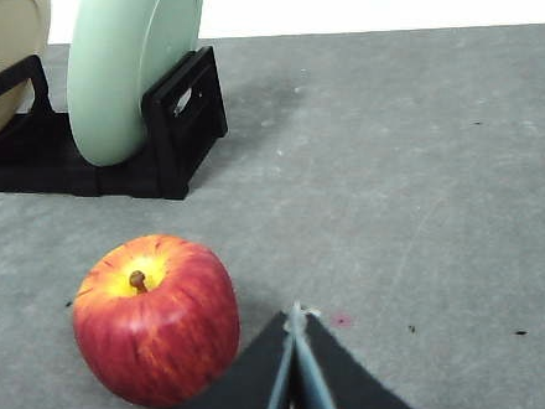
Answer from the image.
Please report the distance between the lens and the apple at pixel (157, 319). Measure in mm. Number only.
225

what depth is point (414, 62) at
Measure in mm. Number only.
603

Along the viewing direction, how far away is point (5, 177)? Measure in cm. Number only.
44.8

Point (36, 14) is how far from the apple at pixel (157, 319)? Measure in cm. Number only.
35.8

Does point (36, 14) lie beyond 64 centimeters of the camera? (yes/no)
no

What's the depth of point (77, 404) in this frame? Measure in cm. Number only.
26.8

